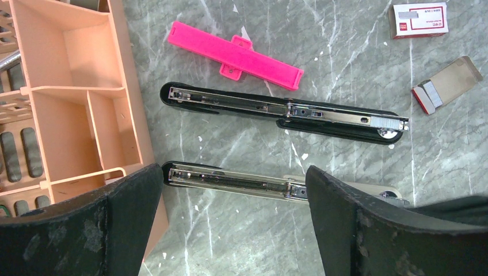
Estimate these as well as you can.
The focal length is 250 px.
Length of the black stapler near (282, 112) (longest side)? 28.1 centimeters.
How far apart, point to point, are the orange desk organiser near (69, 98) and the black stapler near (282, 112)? 21.7 centimeters.
